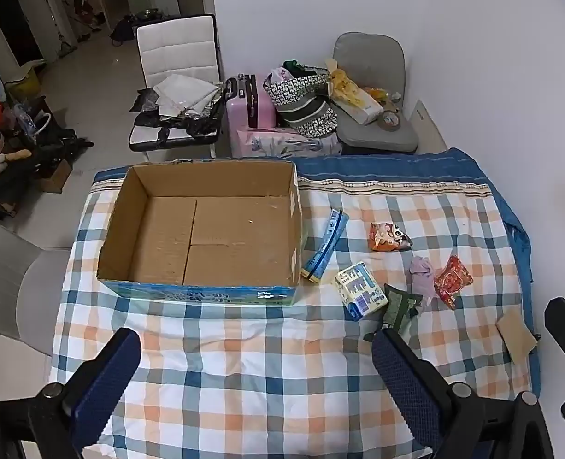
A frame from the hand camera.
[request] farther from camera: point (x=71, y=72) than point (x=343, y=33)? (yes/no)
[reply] Yes.
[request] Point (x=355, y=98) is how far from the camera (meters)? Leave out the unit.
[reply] 1.161
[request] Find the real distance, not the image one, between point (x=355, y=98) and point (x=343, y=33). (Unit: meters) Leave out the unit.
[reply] 0.348
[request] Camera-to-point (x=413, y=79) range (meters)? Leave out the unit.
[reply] 1.183
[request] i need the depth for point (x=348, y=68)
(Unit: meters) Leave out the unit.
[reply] 1.198
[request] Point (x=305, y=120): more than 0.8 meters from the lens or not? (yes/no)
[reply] Yes.
